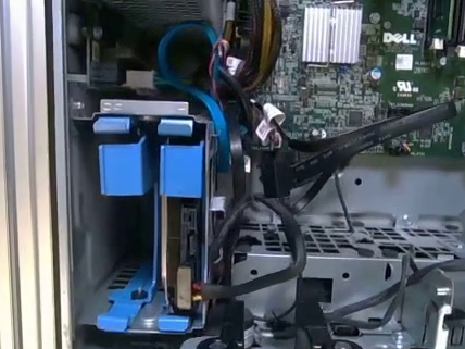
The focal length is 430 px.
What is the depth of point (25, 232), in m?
0.382
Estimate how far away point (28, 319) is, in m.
0.395
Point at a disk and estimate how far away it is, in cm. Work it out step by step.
Position in the image: (179, 268)
Edges: (178, 308), (181, 199)
Apparent size = sqrt((181 - 178)^2 + (308 - 199)^2) = 109 px
True size ≈ 5.7 cm
Depth = focal length * true size / apparent size = 430 * 5.7 / 109 = 22.5 cm
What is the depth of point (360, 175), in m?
0.366
